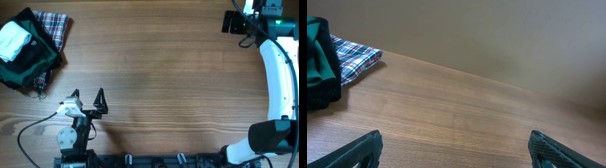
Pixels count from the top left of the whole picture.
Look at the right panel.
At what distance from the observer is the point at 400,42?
56.1 centimetres

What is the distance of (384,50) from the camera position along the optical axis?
566mm

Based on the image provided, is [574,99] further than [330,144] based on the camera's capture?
Yes

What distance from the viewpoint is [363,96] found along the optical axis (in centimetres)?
33.8

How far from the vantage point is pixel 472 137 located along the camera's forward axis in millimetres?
339

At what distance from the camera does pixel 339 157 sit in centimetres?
6.2

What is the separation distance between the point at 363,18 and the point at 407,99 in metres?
0.353

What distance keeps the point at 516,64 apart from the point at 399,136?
1.758ft

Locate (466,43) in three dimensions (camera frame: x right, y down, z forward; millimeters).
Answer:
(37, -156, 578)

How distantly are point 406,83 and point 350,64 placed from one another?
142 millimetres

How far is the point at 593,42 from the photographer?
60.4 cm

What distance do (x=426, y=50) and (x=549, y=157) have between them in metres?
0.559

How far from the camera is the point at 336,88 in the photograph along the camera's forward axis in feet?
0.913

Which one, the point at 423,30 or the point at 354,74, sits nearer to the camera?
the point at 354,74

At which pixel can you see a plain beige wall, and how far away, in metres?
(493, 37), 0.572 metres

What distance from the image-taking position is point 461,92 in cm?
49.2

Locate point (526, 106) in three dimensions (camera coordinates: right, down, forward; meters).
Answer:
(0.259, 0.082, 0.558)

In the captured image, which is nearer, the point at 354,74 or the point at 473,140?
the point at 473,140
